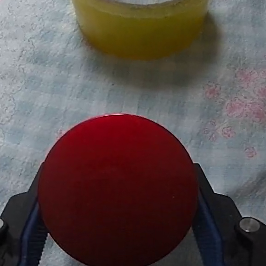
Straight-line distance, the red lid @ (118, 191) to the spot at pixel (246, 27): 6 in.
Going straight from the spot at pixel (48, 247) to the spot at pixel (1, 225) covers 3 in.
By my estimate, the red lid @ (118, 191) is 3 in from the camera.
